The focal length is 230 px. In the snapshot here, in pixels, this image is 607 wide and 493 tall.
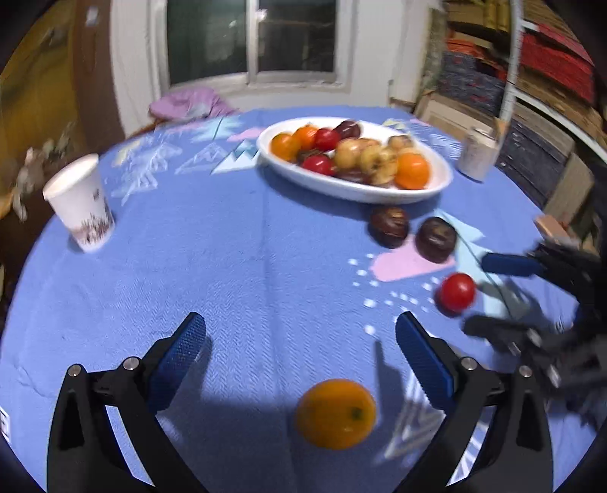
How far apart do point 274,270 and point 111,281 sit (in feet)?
0.483

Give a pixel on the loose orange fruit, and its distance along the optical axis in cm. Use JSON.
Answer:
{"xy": [336, 414], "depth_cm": 8.1}

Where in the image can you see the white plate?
(436, 187)

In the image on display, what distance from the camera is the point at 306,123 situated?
0.345m

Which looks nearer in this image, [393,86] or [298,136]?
[298,136]

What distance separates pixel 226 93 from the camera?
105.2cm

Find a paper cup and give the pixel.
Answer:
(81, 209)

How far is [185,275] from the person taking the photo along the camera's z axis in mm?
166

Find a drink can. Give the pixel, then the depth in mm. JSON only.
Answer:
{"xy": [478, 155], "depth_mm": 286}

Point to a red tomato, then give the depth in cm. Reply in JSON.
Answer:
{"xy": [457, 293], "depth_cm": 13.5}

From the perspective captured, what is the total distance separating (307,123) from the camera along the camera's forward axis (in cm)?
34.5

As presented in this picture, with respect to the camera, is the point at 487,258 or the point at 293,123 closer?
the point at 487,258

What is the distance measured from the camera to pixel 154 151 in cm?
34.5

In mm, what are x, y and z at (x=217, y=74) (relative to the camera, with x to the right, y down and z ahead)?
(-493, -1045, 1038)

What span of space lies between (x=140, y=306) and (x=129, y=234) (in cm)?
9.9

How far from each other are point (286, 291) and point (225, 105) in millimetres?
1006

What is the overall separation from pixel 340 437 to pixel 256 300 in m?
0.102

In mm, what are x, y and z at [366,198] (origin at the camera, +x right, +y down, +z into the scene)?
(61, -47, 204)

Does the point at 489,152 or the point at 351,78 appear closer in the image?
the point at 489,152

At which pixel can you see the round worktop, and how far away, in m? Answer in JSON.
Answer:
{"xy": [227, 265], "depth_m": 0.174}

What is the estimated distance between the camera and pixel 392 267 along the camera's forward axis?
0.585ft

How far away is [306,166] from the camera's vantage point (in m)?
0.215

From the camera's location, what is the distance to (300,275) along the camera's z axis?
0.170 m
